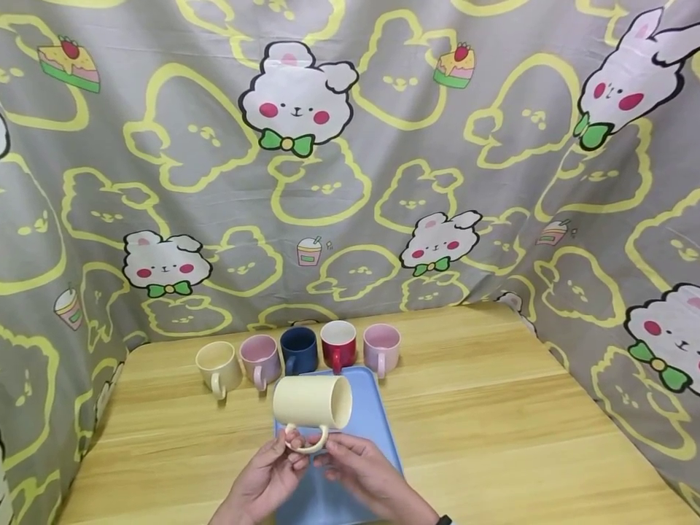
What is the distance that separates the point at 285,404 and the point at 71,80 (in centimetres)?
62.4

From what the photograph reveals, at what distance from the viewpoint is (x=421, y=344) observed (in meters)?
0.837

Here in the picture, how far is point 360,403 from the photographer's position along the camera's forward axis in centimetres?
69.9

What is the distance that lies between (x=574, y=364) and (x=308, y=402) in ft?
1.969

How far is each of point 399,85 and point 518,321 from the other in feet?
2.266

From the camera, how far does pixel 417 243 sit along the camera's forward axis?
2.671ft

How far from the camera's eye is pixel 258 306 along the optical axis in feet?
2.685

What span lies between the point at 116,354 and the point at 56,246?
0.334 metres

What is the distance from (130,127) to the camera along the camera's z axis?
0.530m

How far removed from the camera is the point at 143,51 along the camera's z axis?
49.3cm

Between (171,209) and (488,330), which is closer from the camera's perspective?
(171,209)

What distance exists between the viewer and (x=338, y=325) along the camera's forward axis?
76.2cm

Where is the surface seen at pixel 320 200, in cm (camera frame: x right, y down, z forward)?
(-6.0, -14.0, 69.4)

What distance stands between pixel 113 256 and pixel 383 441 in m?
0.665

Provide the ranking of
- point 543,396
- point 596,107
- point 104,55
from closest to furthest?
1. point 104,55
2. point 596,107
3. point 543,396

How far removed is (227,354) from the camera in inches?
27.48

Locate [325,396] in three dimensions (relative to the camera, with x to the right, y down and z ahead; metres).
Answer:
(-0.034, 0.206, 0.474)

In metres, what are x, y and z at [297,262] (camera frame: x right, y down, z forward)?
(-0.116, 0.000, 0.756)

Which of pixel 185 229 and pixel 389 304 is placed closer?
pixel 185 229

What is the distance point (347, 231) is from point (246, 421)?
1.569ft

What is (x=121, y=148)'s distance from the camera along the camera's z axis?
0.574 metres

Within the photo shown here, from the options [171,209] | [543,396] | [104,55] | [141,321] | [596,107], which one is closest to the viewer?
[104,55]

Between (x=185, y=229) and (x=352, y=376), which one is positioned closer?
(x=185, y=229)
